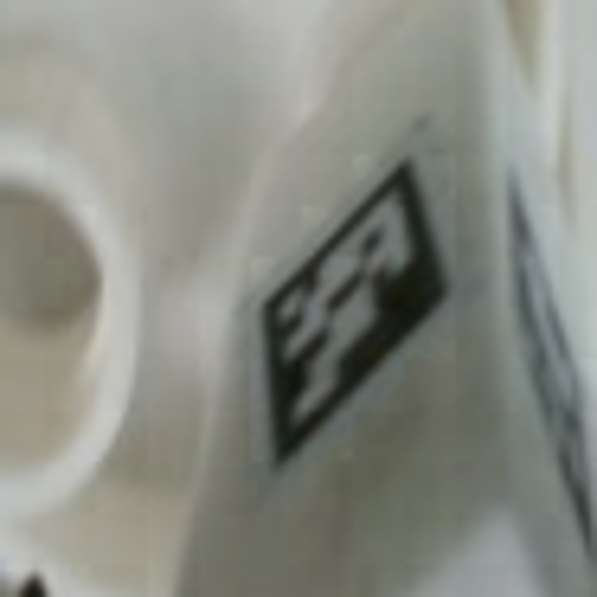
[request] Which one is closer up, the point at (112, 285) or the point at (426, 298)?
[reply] the point at (426, 298)
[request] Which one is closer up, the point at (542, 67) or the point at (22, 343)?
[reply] the point at (542, 67)
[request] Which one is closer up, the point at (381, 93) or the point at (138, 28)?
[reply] the point at (381, 93)
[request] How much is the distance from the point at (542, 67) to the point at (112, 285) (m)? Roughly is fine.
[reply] 0.06 m
